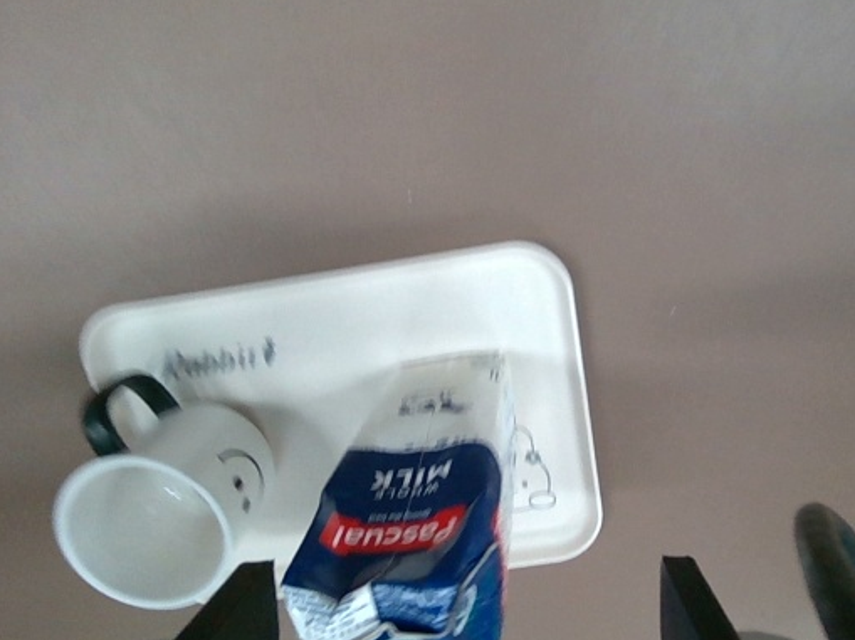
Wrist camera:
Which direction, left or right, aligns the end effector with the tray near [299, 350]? left
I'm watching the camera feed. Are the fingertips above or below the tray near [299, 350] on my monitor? below
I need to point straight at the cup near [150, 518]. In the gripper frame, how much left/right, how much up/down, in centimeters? left 19.7 centimeters, then down 7.3 centimeters
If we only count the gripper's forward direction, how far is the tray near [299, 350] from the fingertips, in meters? around 0.242 meters
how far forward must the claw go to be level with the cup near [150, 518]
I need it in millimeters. around 206 millimeters
